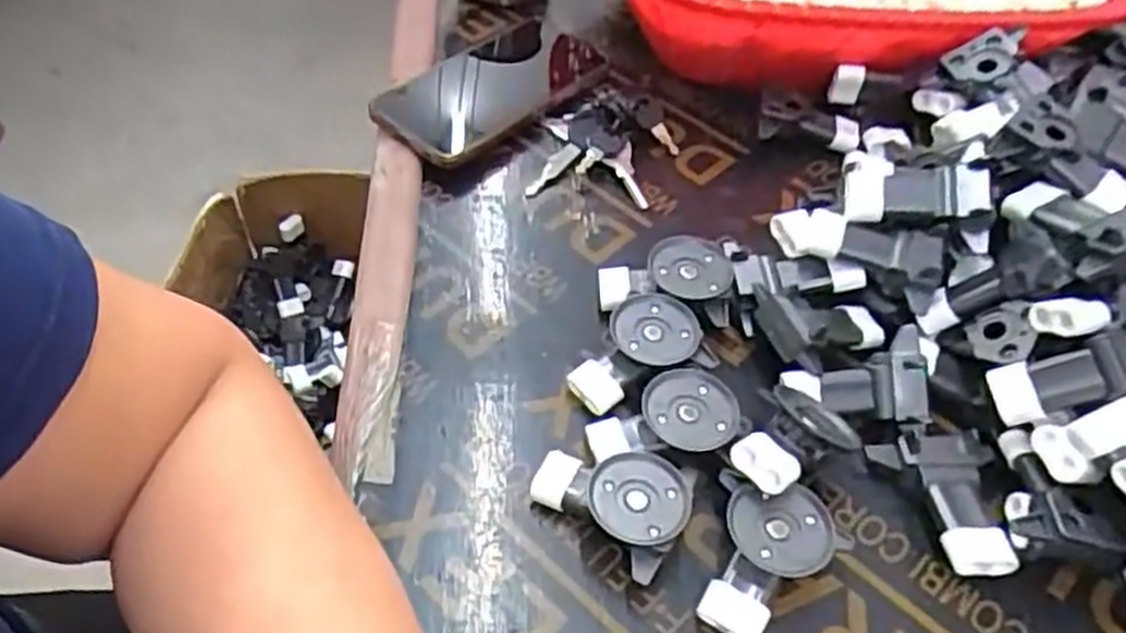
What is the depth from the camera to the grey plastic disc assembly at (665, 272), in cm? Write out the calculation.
Opposite edges: (597, 279), (733, 265)
Physical size across the line of sight ≈ 7.4 cm
Apparent size = √((733 − 597)² + (279 − 265)²) = 137 px
Focal length ≈ 830 px
Depth = focal length × physical size ÷ apparent size = 830 × 7.4 ÷ 137 = 44.8 cm
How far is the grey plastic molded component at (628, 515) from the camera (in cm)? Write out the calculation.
Opposite edges: (548, 452), (671, 549)
Physical size across the line of sight ≈ 7.0 cm
Apparent size = √((671 − 548)² + (549 − 452)²) = 157 px
Depth = focal length × physical size ÷ apparent size = 830 × 7.0 ÷ 157 = 37.0 cm
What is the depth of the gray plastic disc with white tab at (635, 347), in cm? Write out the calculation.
Opposite edges: (567, 388), (691, 310)
Physical size across the line of sight ≈ 7.4 cm
Apparent size = √((691 − 567)² + (388 − 310)²) = 146 px
Depth = focal length × physical size ÷ apparent size = 830 × 7.4 ÷ 146 = 42.1 cm
